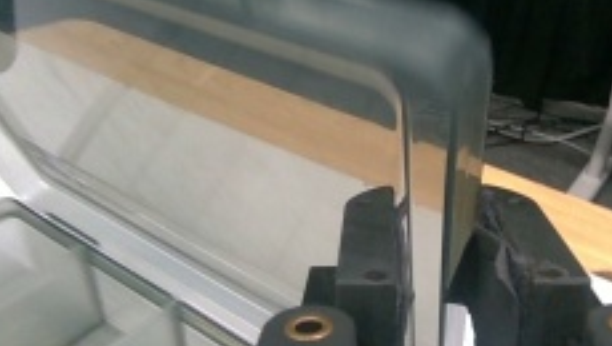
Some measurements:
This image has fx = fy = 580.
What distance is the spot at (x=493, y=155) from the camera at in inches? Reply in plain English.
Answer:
I'd say 65.5 inches.
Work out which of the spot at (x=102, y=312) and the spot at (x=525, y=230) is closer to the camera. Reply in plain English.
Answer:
The spot at (x=525, y=230), it seems.
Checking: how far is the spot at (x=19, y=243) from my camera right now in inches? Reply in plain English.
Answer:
About 10.1 inches.
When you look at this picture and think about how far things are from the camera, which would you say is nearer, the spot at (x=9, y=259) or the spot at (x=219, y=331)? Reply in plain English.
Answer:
Should be the spot at (x=219, y=331).
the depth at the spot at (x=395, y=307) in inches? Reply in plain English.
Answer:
I'd estimate 2.9 inches.
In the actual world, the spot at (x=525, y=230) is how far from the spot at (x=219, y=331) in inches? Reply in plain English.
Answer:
I get 5.2 inches.
